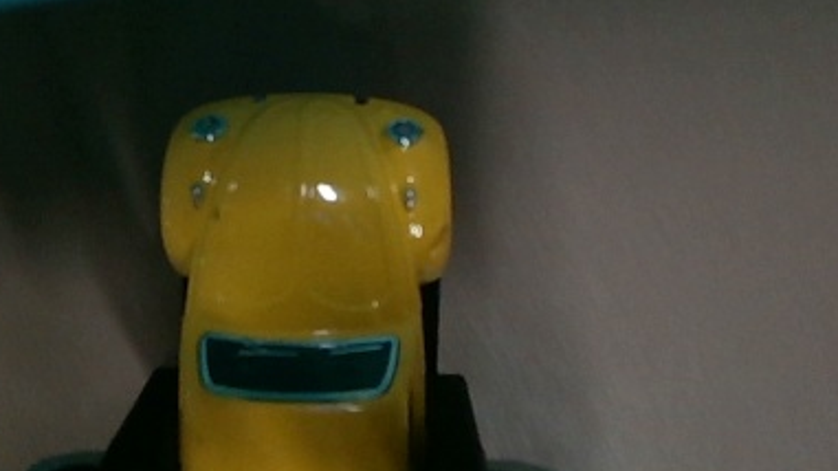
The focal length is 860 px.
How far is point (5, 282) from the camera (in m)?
0.168
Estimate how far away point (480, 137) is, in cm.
16.4
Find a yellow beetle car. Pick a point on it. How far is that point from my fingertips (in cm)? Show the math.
Where the fingertips would meet: pixel (307, 450), depth ≈ 16.4 cm
Yellow beetle car: pixel (306, 201), depth ≈ 12.9 cm
Forward = object depth − fingertip depth = 12.9 − 16.4 = -3.5 cm
Right of the fingertips ≈ 0.2 cm
Down from the fingertips ≈ -5.1 cm
Distance = √(forward² + right² + down²) = √((-3.5)² + 0.2² + (-5.1)²) = 6.2 cm
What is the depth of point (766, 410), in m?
0.175
